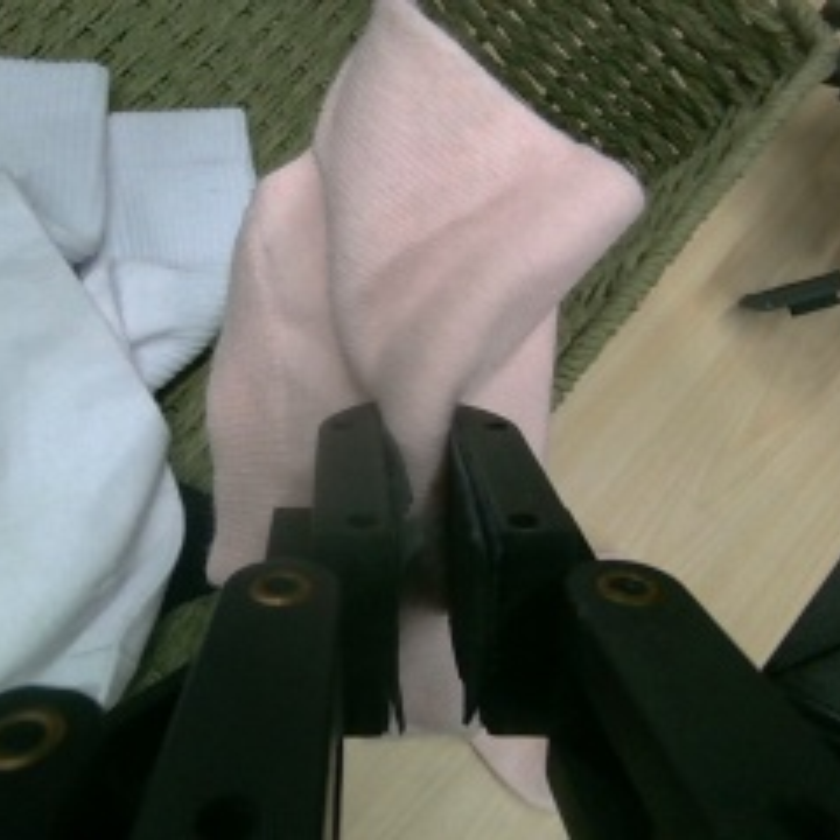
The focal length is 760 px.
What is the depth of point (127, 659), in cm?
22.9
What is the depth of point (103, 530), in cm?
22.6
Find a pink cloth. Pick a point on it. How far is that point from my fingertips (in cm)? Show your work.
Where the fingertips would meet: pixel (404, 470), depth ~ 11.4 cm
Pink cloth: pixel (425, 236), depth ~ 11.0 cm
Forward = object depth - fingertip depth = 11.0 - 11.4 = -0.4 cm
Right of the fingertips ~ 0.3 cm
Down from the fingertips ~ -3.4 cm
Distance = sqrt(forward**2 + right**2 + down**2) = sqrt((-0.4)**2 + 0.3**2 + (-3.4)**2) = 3.4 cm
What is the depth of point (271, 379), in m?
0.134
